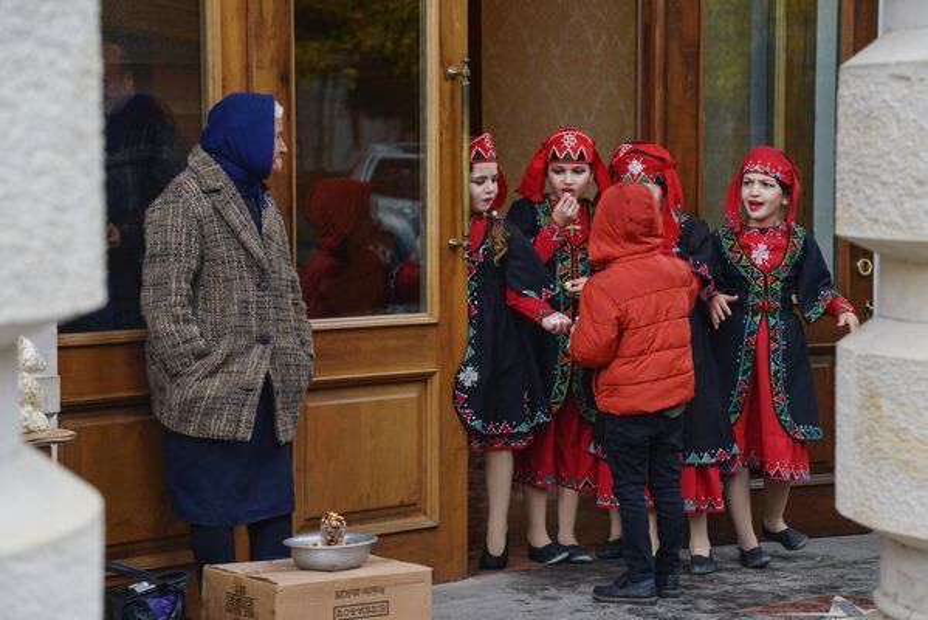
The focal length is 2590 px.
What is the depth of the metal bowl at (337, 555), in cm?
699.2
